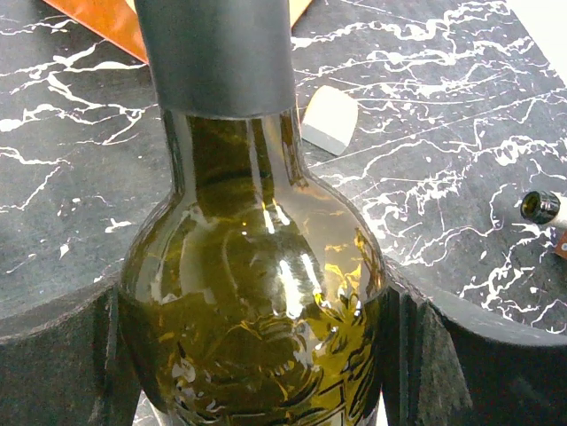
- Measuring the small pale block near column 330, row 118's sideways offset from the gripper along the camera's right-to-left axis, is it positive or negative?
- Negative.
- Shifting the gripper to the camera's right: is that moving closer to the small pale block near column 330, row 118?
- Yes.
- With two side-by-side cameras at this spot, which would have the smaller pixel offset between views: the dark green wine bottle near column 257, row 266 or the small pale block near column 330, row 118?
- The small pale block.
